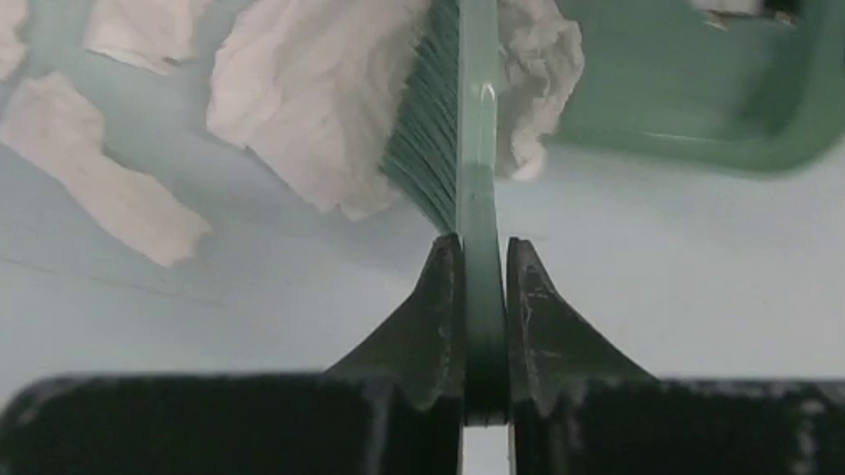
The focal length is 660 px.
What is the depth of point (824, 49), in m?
0.28
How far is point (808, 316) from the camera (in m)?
0.31
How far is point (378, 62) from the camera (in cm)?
27.7
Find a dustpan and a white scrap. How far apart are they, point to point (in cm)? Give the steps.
Dustpan: pixel (753, 96), depth ≈ 29.0 cm
White scrap: pixel (49, 126), depth ≈ 27.5 cm
Gap in the image plane ≈ 30.4 cm
Depth gap = 29.0 − 27.5 = 1.5 cm
Total distance = √(gap in the image plane² + depth gap²) = √(30.4² + 1.5²) = 30.4 cm
